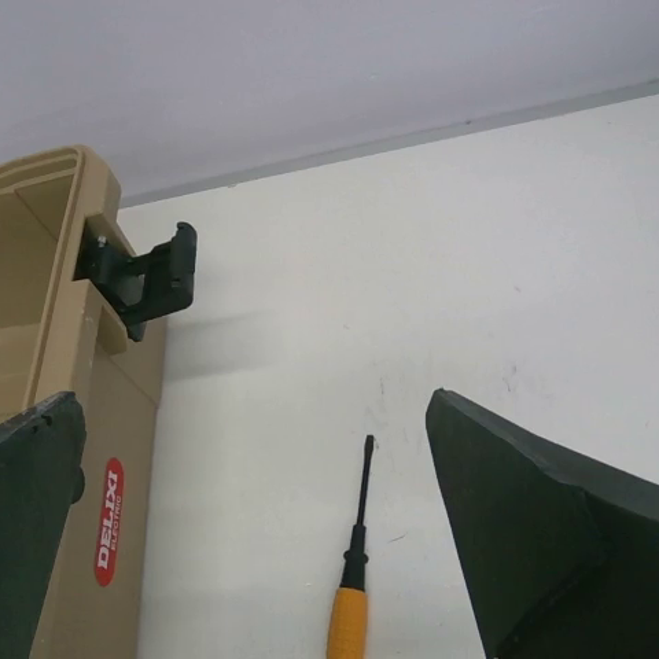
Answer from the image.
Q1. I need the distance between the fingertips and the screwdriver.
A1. Roughly 10.0 inches.

